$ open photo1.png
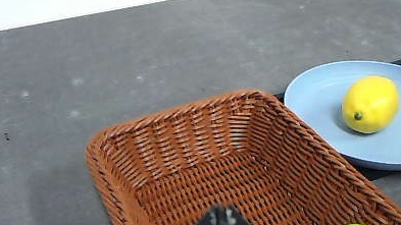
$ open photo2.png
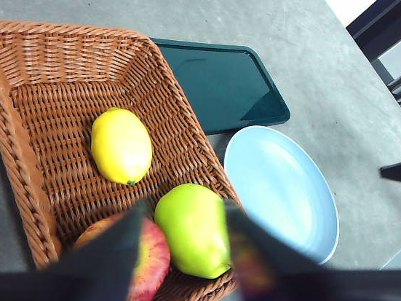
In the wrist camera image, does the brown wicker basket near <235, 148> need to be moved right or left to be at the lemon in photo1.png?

Right

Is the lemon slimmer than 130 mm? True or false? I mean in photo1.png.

True

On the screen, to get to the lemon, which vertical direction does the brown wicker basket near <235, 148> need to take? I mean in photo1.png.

Up

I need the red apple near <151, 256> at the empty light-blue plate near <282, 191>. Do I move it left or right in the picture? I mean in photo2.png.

Right

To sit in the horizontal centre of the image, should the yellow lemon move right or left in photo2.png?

Right

